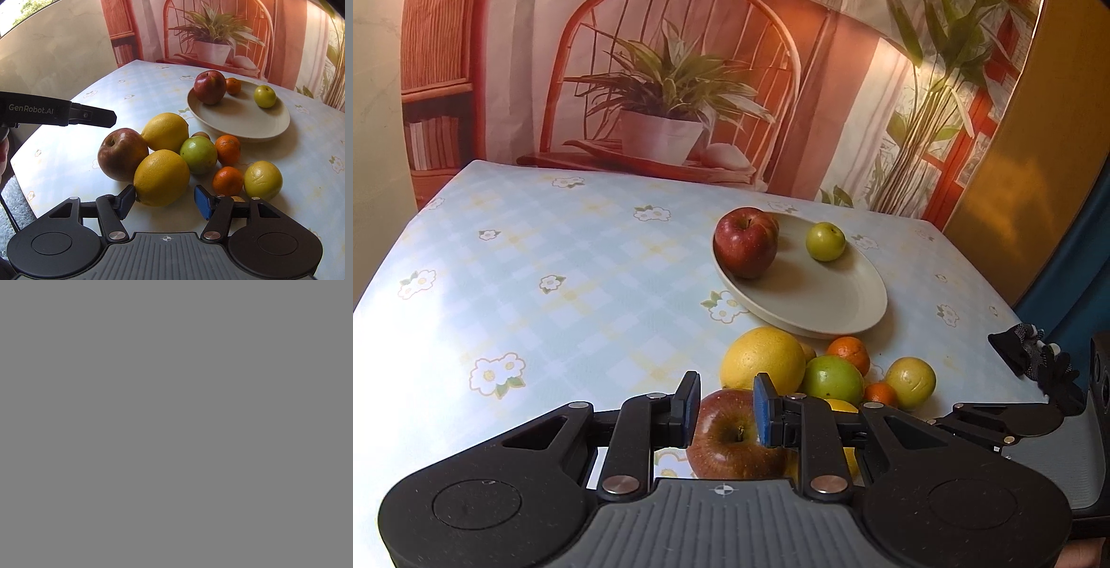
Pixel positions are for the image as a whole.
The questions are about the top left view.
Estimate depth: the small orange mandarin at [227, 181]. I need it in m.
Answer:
About 0.160 m from the camera.
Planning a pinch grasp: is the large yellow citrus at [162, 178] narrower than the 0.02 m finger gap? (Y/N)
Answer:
N
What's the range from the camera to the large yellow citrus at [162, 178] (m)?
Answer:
It's roughly 0.128 m from the lens.
